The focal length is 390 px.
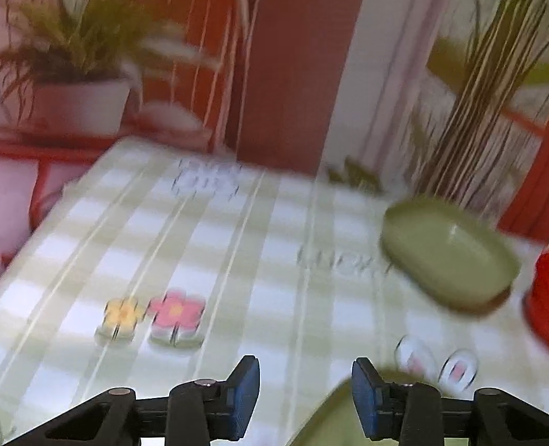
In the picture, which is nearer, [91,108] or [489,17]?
[489,17]

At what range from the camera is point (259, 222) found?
14.28 inches

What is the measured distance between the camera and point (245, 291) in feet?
0.95

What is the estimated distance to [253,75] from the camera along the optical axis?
42.0cm

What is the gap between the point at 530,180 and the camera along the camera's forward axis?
435 millimetres

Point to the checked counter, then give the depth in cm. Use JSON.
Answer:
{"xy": [258, 254], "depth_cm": 32.6}

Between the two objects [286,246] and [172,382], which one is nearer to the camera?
[172,382]

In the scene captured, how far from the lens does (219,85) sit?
0.43 m

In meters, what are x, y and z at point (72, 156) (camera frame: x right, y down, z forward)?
(-0.288, -0.102, 0.495)

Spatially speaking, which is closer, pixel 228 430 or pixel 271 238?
pixel 228 430

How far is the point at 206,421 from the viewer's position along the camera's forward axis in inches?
3.01

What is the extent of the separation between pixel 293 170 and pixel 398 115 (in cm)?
15.2

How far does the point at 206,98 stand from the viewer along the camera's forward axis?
0.45 metres

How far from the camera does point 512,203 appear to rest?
0.46 metres

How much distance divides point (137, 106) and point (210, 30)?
0.446ft

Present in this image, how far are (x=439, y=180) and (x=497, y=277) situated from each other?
17.1 centimetres

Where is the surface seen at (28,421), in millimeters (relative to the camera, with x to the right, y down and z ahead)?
(-148, 109, 172)

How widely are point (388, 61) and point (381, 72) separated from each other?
1.6 cm
